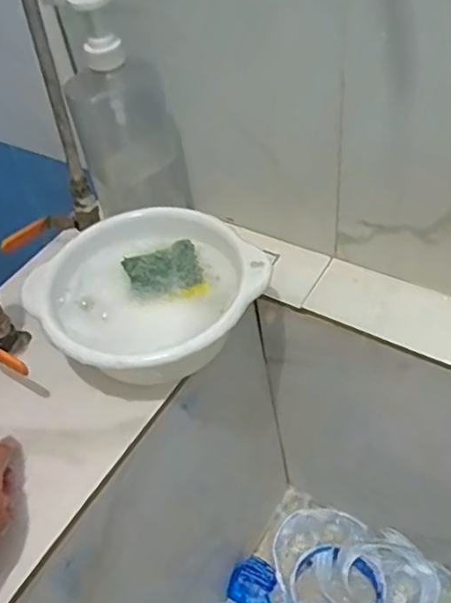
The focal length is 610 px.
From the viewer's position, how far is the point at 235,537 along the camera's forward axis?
0.82 metres

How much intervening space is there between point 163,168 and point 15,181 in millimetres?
1116

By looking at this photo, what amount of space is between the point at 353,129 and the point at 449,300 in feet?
0.65

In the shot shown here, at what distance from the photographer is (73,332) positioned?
0.60 meters

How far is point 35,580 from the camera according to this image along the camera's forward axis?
49.0 centimetres

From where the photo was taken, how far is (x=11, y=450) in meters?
0.53

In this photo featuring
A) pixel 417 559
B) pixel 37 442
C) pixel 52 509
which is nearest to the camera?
pixel 52 509

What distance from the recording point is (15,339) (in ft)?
2.11

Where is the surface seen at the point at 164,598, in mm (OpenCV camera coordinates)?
(-73, 353, 717)

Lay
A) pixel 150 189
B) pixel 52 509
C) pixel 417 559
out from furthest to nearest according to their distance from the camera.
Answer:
pixel 417 559 → pixel 150 189 → pixel 52 509

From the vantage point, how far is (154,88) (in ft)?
2.06

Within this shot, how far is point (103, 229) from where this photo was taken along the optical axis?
638 mm

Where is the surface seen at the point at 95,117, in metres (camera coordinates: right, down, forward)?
(-0.128, -0.182, 0.615)

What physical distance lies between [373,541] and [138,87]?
66.8 centimetres

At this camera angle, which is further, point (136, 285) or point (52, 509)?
point (136, 285)

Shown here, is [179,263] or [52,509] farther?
[179,263]

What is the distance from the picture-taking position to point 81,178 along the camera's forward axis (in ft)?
2.09

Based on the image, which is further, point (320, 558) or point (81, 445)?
point (320, 558)

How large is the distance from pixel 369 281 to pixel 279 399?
21.3 centimetres

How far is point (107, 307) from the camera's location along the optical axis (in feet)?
1.94

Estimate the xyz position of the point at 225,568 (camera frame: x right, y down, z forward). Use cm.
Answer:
(-0.1, 36.3, 81.9)

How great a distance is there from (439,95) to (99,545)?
1.591 ft

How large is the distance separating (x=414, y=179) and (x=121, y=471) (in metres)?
0.38
